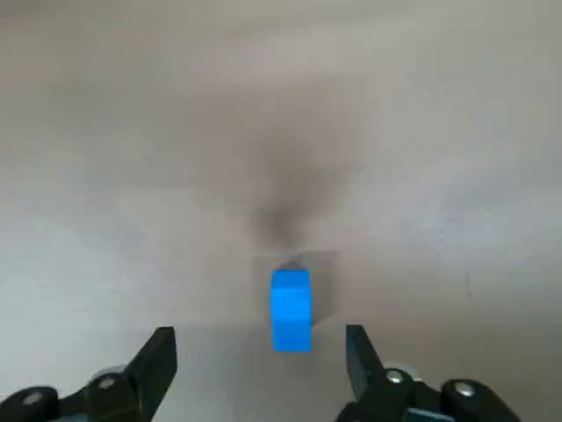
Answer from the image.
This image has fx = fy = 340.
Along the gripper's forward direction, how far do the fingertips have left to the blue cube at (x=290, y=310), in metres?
0.009 m
